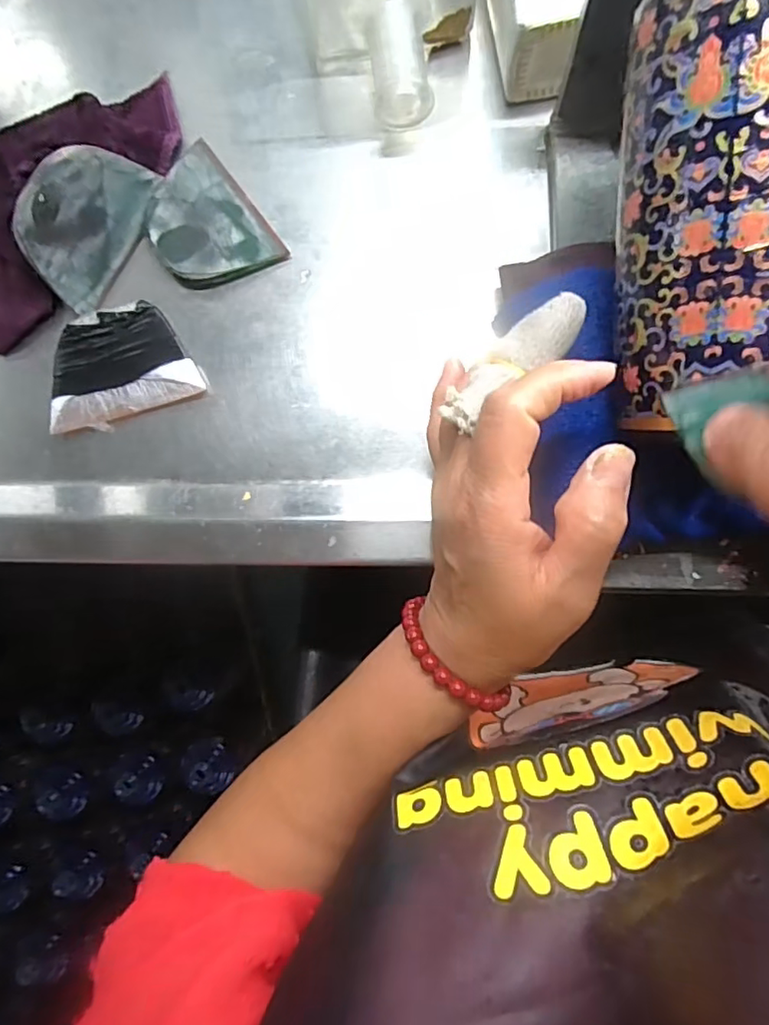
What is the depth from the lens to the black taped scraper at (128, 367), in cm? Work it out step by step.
Edges: (50, 432), (203, 374)
True span across the line of sight ≈ 8.9 cm
Apparent span = √((203 − 50)² + (432 − 374)²) = 164 px
Focal length ≈ 580 px
Depth = focal length × true span ÷ apparent span = 580 × 8.9 ÷ 164 = 31.5 cm
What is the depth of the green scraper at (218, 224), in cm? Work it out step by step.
Edges: (189, 146), (280, 263)
True span across the line of sight ≈ 8.1 cm
Apparent span = √((280 − 189)² + (263 − 146)²) = 148 px
Depth = focal length × true span ÷ apparent span = 580 × 8.1 ÷ 148 = 31.7 cm
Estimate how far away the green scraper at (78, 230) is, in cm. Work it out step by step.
Edges: (147, 168), (64, 305)
True span across the line of sight ≈ 8.6 cm
Apparent span = √((147 − 64)² + (305 − 168)²) = 160 px
Depth = focal length × true span ÷ apparent span = 580 × 8.6 ÷ 160 = 31.2 cm
